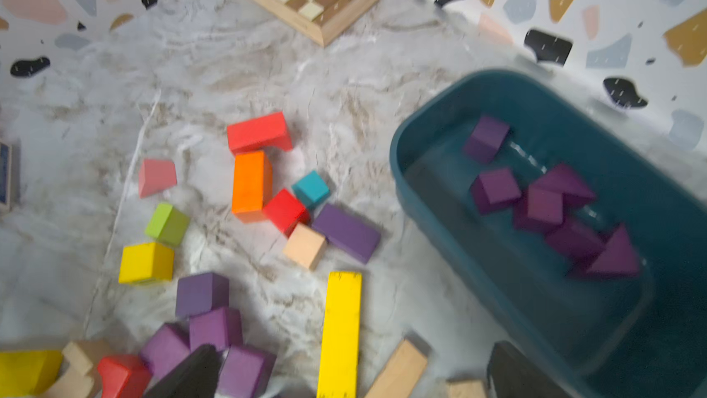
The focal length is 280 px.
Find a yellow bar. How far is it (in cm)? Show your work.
Pixel: (343, 302)
Endpoints: (323, 337), (358, 340)
Span in the image = √((358 - 323)² + (340 - 337)²) = 35 px
Physical span ≈ 2.9 cm
Distance from the camera = focal length × physical span / span in the image = 280 × 2.9 / 35 = 23.2 cm
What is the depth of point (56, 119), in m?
0.344
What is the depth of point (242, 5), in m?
0.416
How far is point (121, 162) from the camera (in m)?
0.314
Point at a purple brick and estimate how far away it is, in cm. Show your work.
Pixel: (343, 228)
Endpoints: (319, 214), (374, 249)
Span in the image = √((374 - 319)² + (249 - 214)²) = 65 px
Physical span ≈ 6.0 cm
Distance from the camera = focal length × physical span / span in the image = 280 × 6.0 / 65 = 25.8 cm
